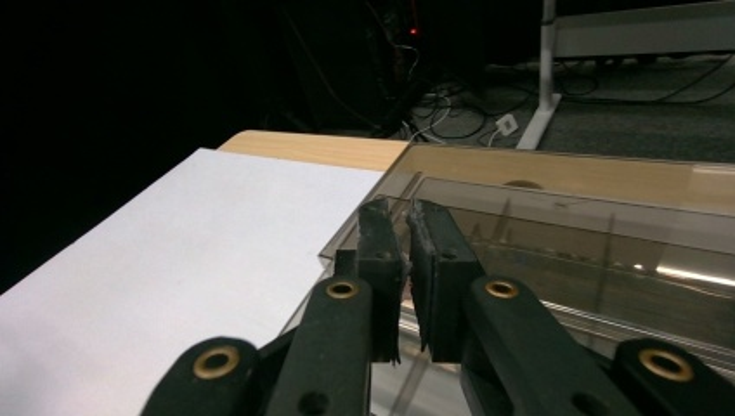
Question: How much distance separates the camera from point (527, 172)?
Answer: 26.6 centimeters

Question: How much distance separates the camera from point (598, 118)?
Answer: 151.4 centimeters

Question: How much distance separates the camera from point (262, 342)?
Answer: 32.5 centimeters

